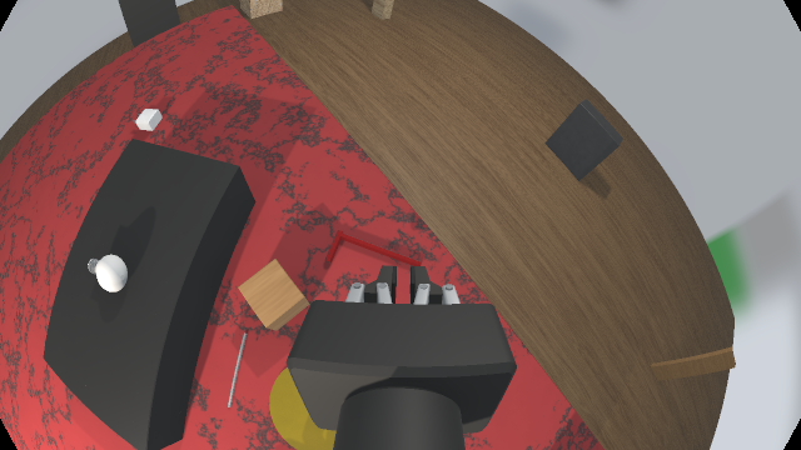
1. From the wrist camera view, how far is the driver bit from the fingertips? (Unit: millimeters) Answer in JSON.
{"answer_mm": 160}
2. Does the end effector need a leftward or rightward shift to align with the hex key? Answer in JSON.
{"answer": "left"}
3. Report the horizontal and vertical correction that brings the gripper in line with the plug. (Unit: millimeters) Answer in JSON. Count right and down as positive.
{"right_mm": -333, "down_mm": -141}
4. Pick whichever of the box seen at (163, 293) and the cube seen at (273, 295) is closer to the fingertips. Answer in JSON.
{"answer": "cube"}
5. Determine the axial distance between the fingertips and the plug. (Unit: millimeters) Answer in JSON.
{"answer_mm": 104}
